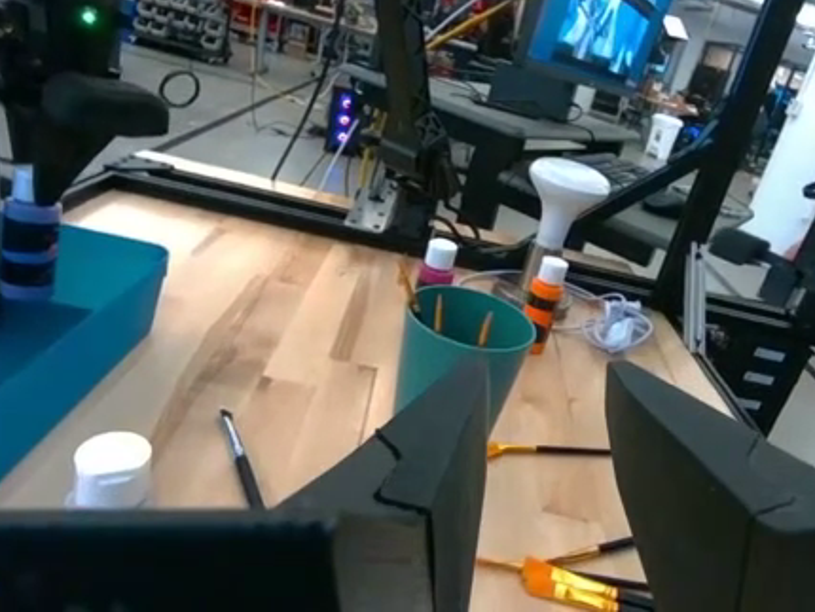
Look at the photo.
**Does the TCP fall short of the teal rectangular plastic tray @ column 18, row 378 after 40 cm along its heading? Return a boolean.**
false

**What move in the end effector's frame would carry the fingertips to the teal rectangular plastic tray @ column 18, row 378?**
left: 25.9 cm / down: 10.3 cm / forward: 18.3 cm

